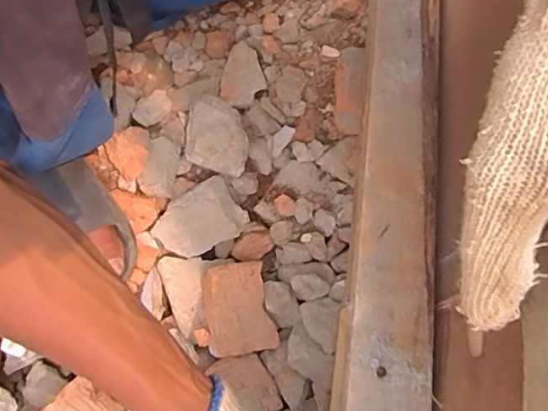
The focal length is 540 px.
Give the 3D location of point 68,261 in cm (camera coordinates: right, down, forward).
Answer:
(-12.3, 3.3, 32.2)

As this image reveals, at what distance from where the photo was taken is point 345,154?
56.1cm

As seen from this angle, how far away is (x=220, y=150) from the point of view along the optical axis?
547mm

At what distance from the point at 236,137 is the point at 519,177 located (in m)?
0.41

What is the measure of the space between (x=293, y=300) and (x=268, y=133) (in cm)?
17.8

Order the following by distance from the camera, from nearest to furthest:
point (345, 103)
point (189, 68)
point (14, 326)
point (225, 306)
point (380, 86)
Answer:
point (14, 326), point (380, 86), point (225, 306), point (345, 103), point (189, 68)

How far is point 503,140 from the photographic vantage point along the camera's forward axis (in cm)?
16.7

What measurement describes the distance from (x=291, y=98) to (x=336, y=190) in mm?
112

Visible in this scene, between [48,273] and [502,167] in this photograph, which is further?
[48,273]

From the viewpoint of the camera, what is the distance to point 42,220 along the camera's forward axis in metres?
0.32

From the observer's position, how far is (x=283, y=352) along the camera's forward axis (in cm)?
52.8

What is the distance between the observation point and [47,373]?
0.53 m

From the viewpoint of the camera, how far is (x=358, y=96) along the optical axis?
0.54m

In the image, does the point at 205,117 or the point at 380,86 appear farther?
the point at 205,117

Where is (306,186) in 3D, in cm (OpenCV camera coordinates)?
(3.4, -2.1, 57.2)

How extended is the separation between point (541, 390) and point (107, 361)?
0.24 m

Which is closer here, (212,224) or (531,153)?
(531,153)

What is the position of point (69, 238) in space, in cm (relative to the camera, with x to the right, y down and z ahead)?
(-12.5, 2.0, 32.7)

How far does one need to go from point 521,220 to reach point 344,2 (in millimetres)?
500

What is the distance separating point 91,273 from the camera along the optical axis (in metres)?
0.33

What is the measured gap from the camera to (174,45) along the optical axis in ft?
2.01

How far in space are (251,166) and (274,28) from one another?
169mm

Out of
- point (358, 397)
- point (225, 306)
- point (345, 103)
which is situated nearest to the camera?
point (358, 397)
